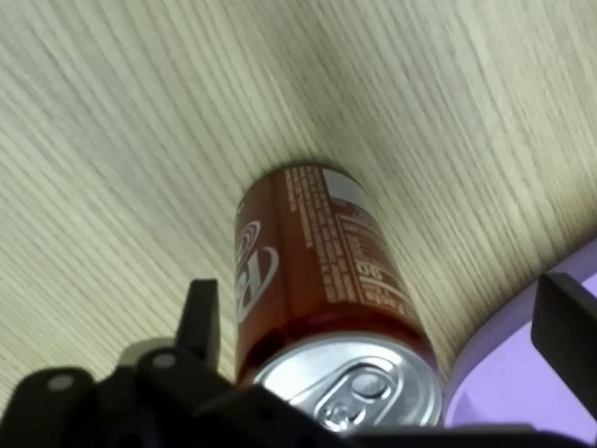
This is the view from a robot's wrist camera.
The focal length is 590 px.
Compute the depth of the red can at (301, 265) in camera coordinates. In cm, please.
Maybe 17.0 cm.

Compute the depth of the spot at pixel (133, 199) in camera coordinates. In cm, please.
Maybe 23.4 cm.

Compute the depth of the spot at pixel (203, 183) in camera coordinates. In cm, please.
Maybe 23.4 cm.

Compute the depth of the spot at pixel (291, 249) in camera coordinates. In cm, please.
Maybe 17.8 cm.

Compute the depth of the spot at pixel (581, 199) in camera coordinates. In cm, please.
Maybe 25.3 cm.

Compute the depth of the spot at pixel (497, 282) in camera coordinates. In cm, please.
Maybe 27.2 cm.

